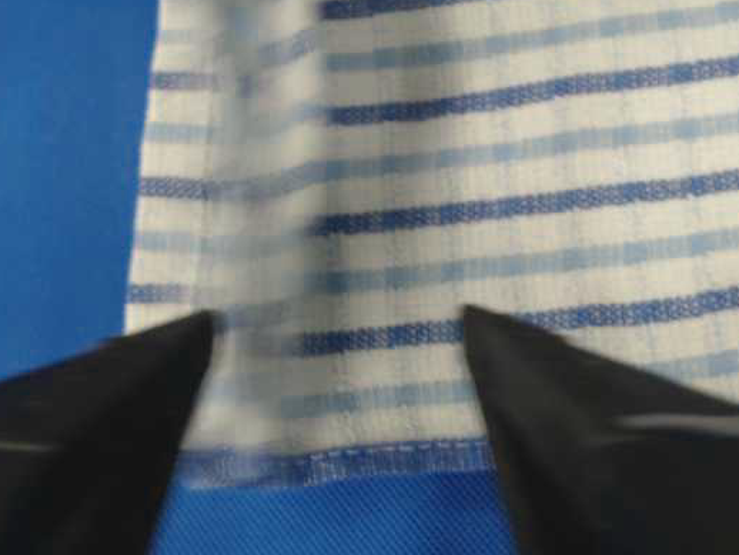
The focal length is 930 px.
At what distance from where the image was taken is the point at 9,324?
0.222m

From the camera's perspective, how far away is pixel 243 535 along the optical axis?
0.664 ft

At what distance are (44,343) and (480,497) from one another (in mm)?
108

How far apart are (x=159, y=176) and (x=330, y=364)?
6.0 centimetres

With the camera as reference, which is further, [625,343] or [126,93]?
[126,93]

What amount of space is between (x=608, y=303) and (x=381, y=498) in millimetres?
64

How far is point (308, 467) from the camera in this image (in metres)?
0.196

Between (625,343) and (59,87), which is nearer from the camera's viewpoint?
(625,343)

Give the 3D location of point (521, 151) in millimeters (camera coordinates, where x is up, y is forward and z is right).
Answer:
(28, 209, 34)

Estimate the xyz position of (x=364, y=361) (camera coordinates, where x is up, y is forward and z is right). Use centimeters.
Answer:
(-1.8, 20.2, -0.1)

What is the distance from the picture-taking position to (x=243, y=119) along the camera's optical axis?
0.217 metres

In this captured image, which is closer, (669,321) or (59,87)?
(669,321)

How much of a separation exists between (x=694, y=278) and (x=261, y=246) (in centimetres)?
9.3

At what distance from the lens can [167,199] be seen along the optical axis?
0.698 ft

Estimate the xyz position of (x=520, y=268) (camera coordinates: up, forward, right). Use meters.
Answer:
(0.002, 0.202, 0.033)

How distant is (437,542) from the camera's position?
19.7 cm

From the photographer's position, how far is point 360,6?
0.220 meters

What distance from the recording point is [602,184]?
0.668 ft

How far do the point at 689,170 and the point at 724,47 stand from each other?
0.029 metres

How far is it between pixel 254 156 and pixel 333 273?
0.034 metres

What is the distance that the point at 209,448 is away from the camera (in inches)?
7.68
